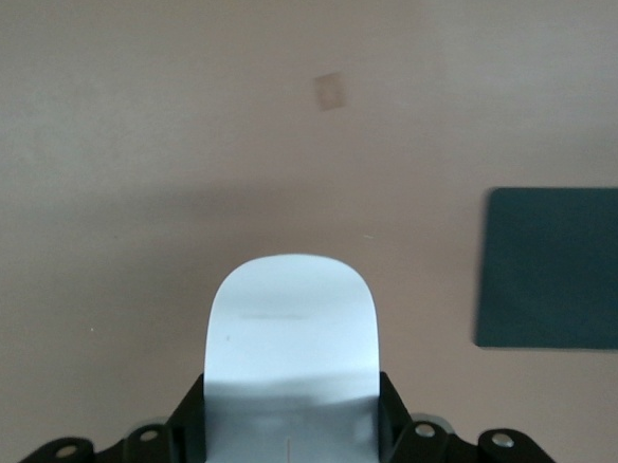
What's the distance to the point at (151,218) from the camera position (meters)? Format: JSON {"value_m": 0.405}
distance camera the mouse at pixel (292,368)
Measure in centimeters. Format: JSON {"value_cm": 13.9}
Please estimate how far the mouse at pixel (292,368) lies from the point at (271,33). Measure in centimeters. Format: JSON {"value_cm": 30.9}
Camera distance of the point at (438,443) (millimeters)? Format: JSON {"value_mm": 107}
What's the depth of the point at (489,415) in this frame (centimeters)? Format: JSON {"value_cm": 42.1}
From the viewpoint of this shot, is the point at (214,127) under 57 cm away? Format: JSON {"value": true}
